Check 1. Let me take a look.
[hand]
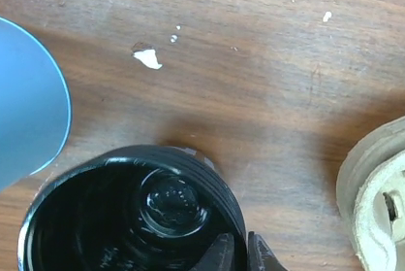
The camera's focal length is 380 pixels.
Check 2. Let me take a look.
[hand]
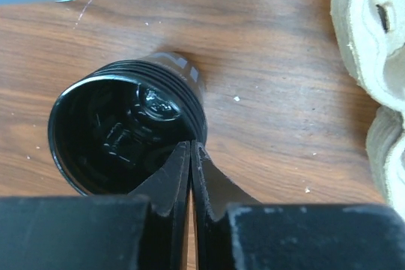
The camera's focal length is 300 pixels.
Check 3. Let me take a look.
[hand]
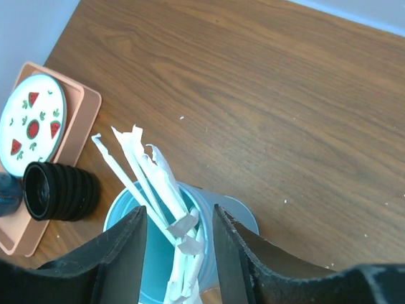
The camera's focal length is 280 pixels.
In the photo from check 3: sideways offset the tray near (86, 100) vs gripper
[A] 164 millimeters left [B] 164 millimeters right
[A]
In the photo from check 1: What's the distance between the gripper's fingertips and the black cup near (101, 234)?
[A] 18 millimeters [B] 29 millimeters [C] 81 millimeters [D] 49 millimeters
[C]
